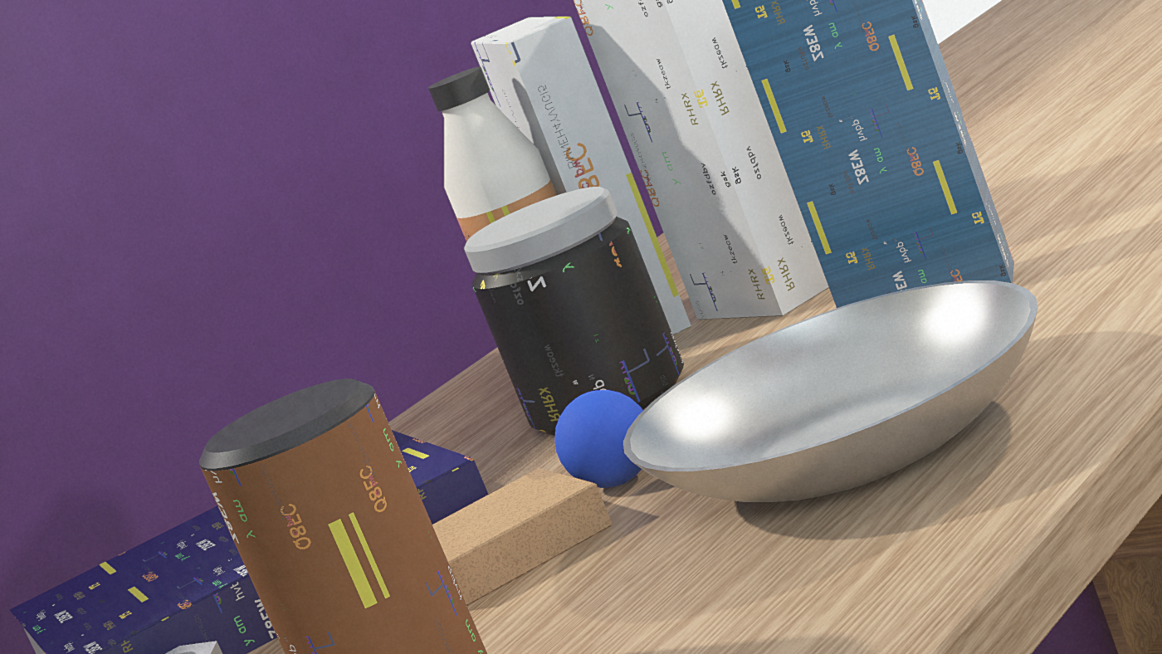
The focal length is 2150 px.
Prompt: The ball at (597, 437) is how far from the box at (519, 529)?
Response: 2.5 in or so.

Prompt: Range to the ball at (597, 437)?
Response: It's roughly 36.3 in from the lens.

Prompt: Do you think the jar at (572, 305) or the box at (519, 529) is closer to the camera?
Response: Going with the box.

Prompt: Pixel (212, 195) or pixel (741, 495): which one is farther away from the camera?
Response: Pixel (212, 195) is further away.

Prompt: What is the distance between the camera and the bowl at (837, 394)?
Response: Around 36.2 in.

Prompt: How much more distant than pixel (429, 494) is pixel (481, 168)?
Response: 6.6 in more distance.

Prompt: distance from camera to pixel (816, 338)?
Response: I'd say 37.0 in.

Prompt: If you stretched a string from pixel (896, 117) straight to the jar at (572, 305), how long would it be?
Response: That's roughly 6.9 in.

